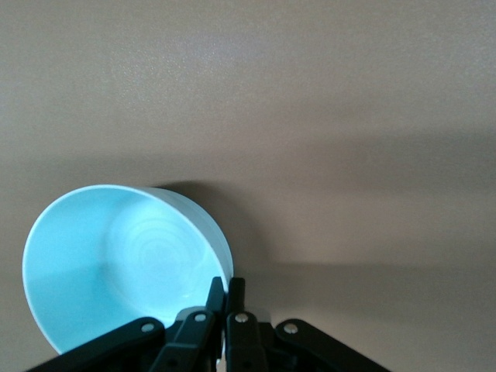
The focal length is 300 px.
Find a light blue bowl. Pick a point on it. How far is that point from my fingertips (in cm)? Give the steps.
Where the fingertips would meet: at (230, 296), depth ~ 16.4 cm
Light blue bowl: at (116, 255), depth ~ 19.3 cm
Ahead = object depth - fingertip depth = 19.3 - 16.4 = 2.9 cm
Right of the fingertips ~ -7.5 cm
Down from the fingertips ~ -1.6 cm
Straight-line distance = sqrt(ahead**2 + right**2 + down**2) = sqrt(2.9**2 + (-7.5)**2 + (-1.6)**2) = 8.2 cm
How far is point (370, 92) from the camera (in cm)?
14.9
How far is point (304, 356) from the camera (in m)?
0.098
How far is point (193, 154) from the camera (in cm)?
17.6
